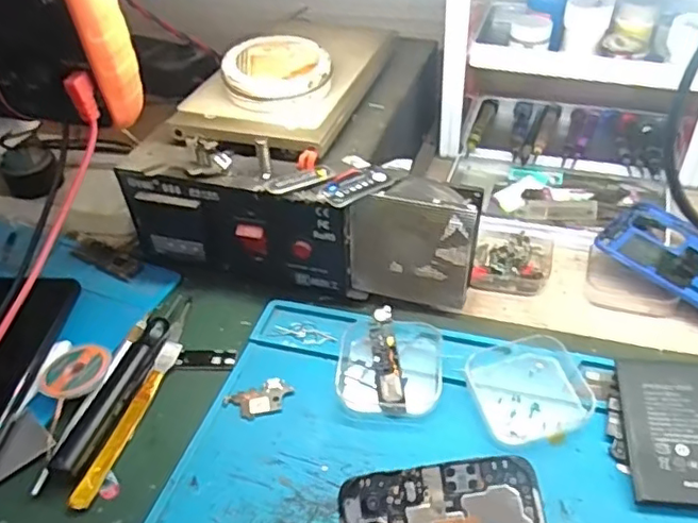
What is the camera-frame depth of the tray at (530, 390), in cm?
36.8
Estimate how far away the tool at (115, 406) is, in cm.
38.1
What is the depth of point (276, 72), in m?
0.421
